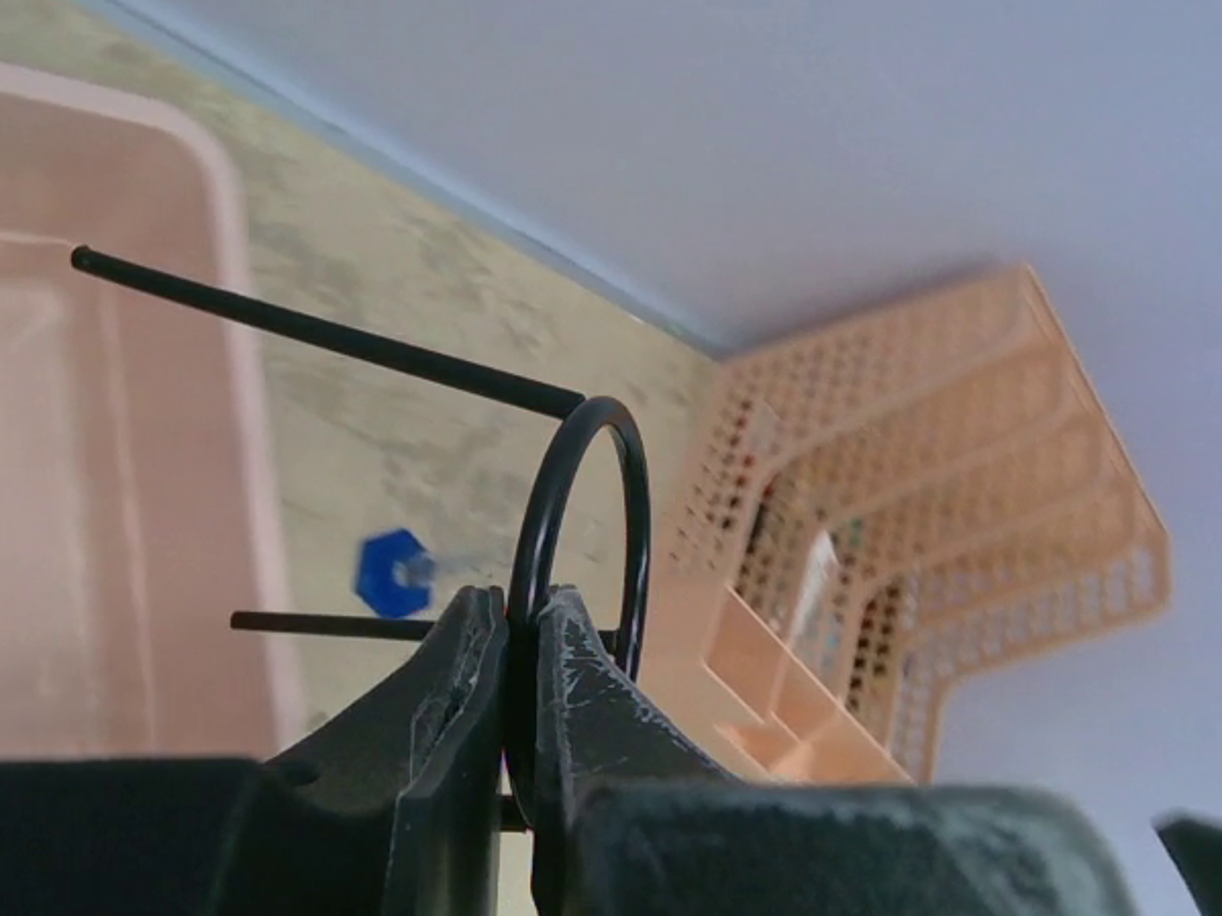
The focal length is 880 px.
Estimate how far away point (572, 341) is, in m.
0.68
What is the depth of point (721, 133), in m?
0.55
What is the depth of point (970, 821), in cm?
3.2
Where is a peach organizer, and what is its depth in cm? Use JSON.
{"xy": [910, 537], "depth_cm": 74.5}
